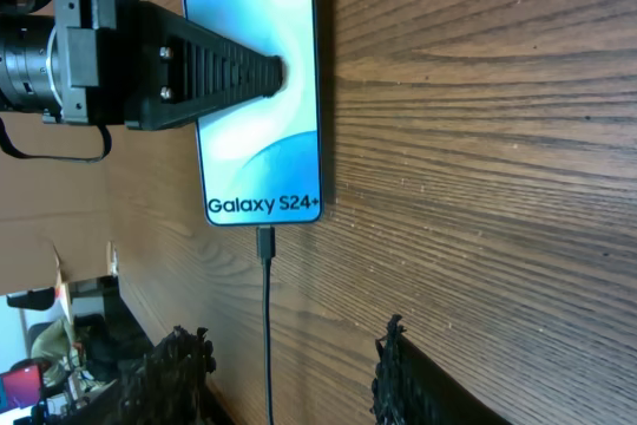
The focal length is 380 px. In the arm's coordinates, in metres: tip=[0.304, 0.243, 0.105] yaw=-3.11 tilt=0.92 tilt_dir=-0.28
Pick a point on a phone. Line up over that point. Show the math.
Phone: pixel (257, 137)
Where the gripper would land: (506, 260)
Gap right in the image: about -0.127 m
Gap up in the image: about 0.053 m
Image right, in the arm's axes = (cos(yaw), sin(yaw)) = (cos(-3.11), sin(-3.11)) = (-1.000, -0.032)
Image up, in the arm's axes = (-sin(yaw), cos(yaw)) = (0.032, -1.000)
Move = gap right * image right + gap up * image up = -0.127 * (-1.000, -0.032) + 0.053 * (0.032, -1.000) = (0.129, -0.049) m
New position = tip + move = (0.304, 0.243) + (0.129, -0.049) = (0.433, 0.194) m
Length of the move = sqrt(0.129^2 + (-0.049)^2) = 0.138 m
Already lined up (within 0.02 m)? 0.138 >= 0.02, so no
